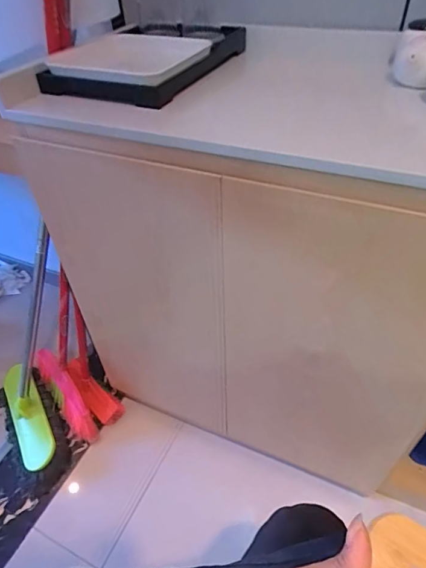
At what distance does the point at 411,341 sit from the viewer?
59.2cm

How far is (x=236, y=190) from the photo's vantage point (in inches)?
20.72

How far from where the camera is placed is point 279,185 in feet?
1.62

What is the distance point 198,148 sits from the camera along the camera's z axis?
488 millimetres

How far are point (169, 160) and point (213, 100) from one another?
0.818ft

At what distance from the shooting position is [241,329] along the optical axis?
25.00 inches

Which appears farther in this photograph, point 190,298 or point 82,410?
point 82,410

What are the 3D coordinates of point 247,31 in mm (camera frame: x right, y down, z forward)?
(63, -465, 737)

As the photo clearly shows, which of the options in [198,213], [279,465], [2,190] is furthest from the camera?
[2,190]

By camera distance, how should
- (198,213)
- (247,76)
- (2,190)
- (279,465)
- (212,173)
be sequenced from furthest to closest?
(2,190) → (279,465) → (247,76) → (198,213) → (212,173)

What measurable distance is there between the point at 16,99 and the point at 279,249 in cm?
47.7

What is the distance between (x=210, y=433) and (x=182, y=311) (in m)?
0.42

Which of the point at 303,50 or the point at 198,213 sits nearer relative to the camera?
the point at 198,213

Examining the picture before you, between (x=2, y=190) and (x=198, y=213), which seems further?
(x=2, y=190)

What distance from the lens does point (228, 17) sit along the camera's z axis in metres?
0.80

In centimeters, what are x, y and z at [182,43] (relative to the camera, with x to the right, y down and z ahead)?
(-5.2, -41.0, 68.0)

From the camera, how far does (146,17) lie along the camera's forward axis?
0.80 meters

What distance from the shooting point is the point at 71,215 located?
647mm

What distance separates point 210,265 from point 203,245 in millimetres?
57

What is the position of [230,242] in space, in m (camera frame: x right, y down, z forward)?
(0.026, -0.063, 0.593)

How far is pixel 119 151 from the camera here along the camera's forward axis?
0.55 metres

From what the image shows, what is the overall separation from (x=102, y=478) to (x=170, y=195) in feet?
2.63

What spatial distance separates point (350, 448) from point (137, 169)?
646mm
